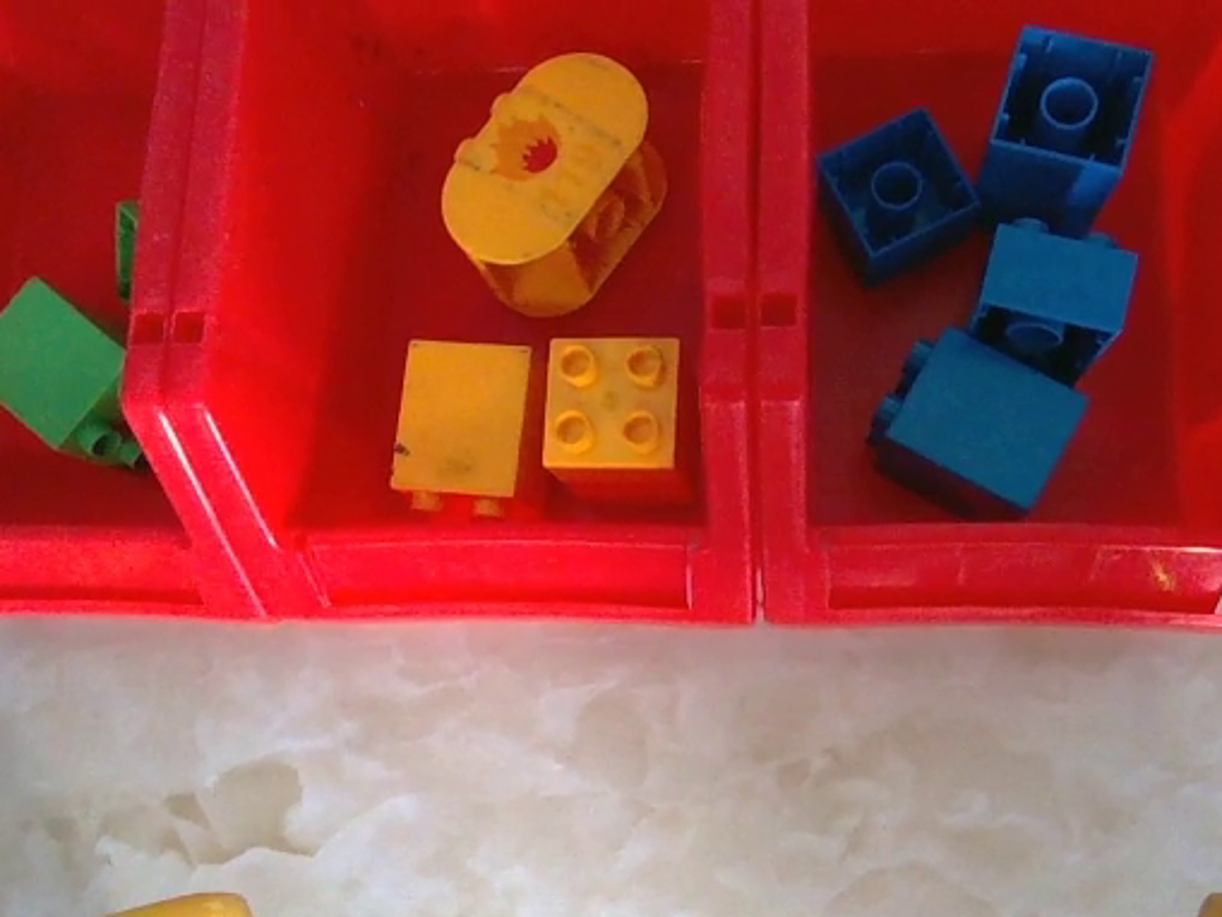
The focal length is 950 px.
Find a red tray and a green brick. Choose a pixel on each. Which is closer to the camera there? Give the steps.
Red tray: pixel (745, 572), depth ~ 21.1 cm
Green brick: pixel (44, 361), depth ~ 24.6 cm
Compare the depths: 21.1 < 24.6
Answer: red tray
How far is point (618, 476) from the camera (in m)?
0.227
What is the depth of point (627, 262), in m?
0.270
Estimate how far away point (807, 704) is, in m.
0.250
